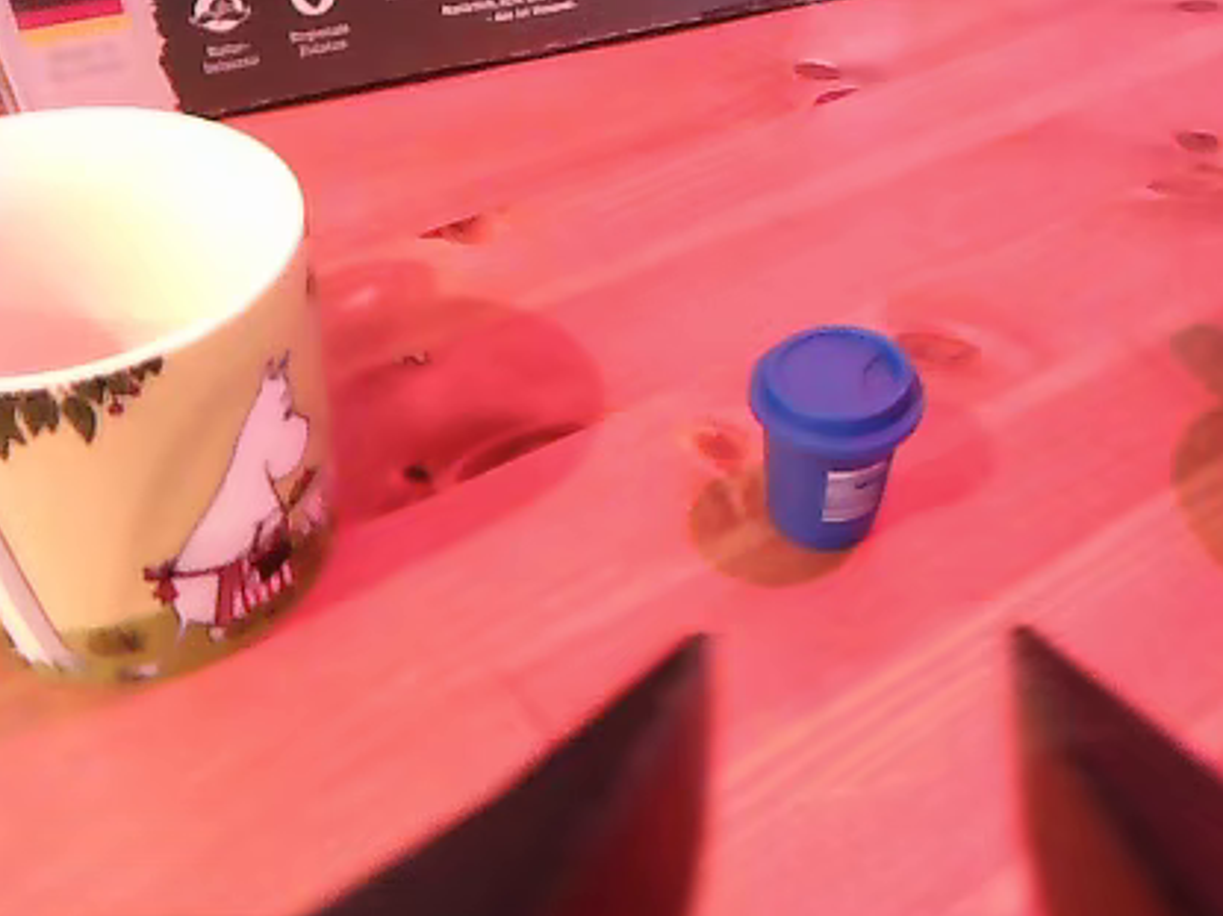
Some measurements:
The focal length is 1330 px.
Q1. Which one's nearer, the dark blue capsule or the yellow-green cartoon mug?
A1. the yellow-green cartoon mug

Q2. So how long's the dark blue capsule? Round it.
A2. 5 centimeters

Q3. would the dark blue capsule be more than 2 centimeters across
(yes/no)
A3. yes

Q4. So how far is the dark blue capsule located at (835, 428) from the yellow-green cartoon mug located at (72, 378)? Round it.
A4. 13 centimeters

